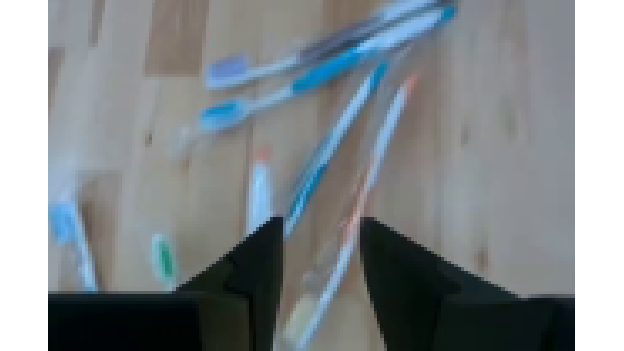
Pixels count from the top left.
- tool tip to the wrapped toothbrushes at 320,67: 13.8 centimetres
